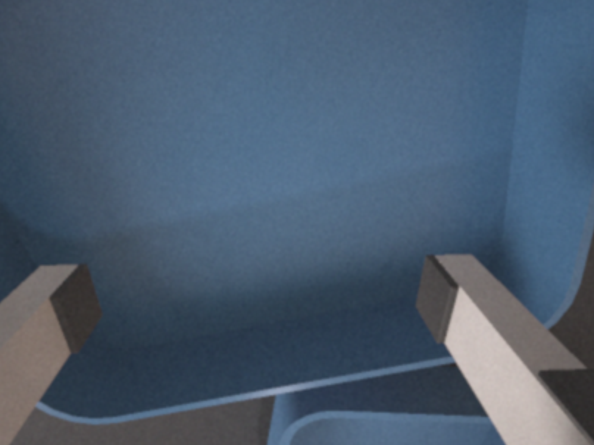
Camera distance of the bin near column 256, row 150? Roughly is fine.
17 centimeters
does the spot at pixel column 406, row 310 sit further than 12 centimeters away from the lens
yep
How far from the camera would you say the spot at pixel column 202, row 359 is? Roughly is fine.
19 centimeters
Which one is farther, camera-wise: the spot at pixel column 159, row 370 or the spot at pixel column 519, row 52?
the spot at pixel column 159, row 370
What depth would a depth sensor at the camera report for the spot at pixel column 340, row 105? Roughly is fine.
16 centimeters
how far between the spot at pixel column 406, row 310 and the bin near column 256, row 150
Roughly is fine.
12 centimeters
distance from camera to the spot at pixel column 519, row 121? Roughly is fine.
17 centimeters
